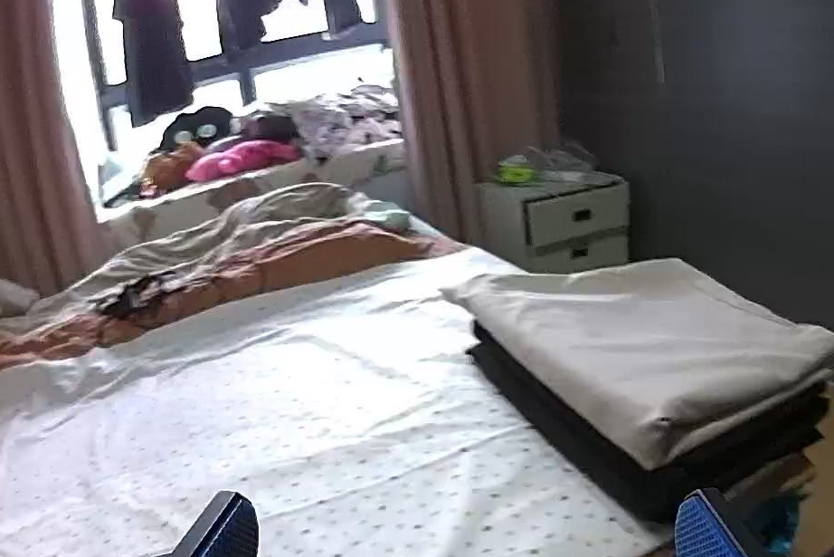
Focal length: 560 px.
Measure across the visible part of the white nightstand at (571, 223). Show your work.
True size ≈ 52.9 cm
Edges: (483, 230), (627, 219)
Apparent size = √((627 - 483)² + (230 - 219)²) = 144 px
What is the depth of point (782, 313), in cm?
143.5
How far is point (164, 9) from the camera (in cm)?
181.4
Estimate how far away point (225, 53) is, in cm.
220.5
